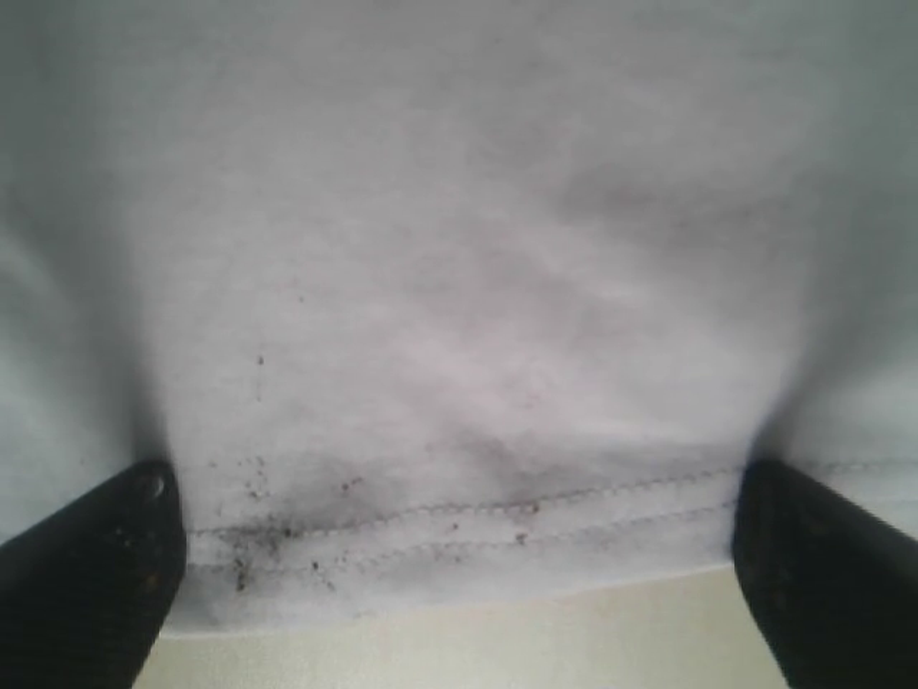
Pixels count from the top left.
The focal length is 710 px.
The in-plane displacement between the gripper axis and the hem at 492,536 amounts to 5 mm to the right and 6 mm down.
